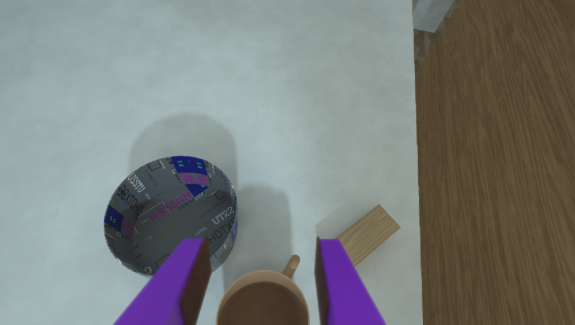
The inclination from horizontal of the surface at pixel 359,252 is 0°.
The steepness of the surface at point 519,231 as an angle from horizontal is 90°.
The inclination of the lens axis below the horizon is 59°.
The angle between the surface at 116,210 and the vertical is 1°.
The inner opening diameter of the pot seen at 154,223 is 13 cm.
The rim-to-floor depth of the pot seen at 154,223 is 6 cm.
